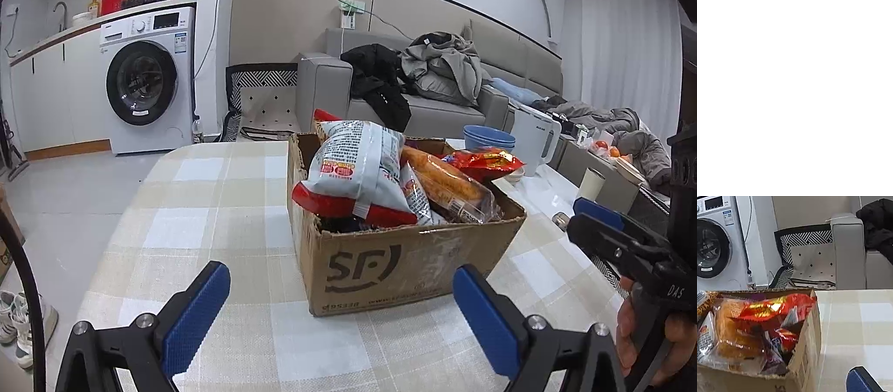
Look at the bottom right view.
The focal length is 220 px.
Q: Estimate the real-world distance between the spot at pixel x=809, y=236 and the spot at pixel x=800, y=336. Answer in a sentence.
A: The spot at pixel x=809, y=236 and the spot at pixel x=800, y=336 sit about 2.17m from each other.
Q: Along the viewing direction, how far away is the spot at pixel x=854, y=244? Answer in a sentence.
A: The distance between the lens and the spot at pixel x=854, y=244 is 1.32m.
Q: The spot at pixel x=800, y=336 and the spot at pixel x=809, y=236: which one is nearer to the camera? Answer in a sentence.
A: Depth-wise, of the spot at pixel x=800, y=336 and the spot at pixel x=809, y=236, the nearer is the spot at pixel x=800, y=336.
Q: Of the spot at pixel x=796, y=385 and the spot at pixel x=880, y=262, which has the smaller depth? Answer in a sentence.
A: The spot at pixel x=796, y=385 and the spot at pixel x=880, y=262 differ in depth, and the closer of them is the spot at pixel x=796, y=385.
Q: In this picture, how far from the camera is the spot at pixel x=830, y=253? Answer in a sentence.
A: The camera is separated from the spot at pixel x=830, y=253 by 2.30m.
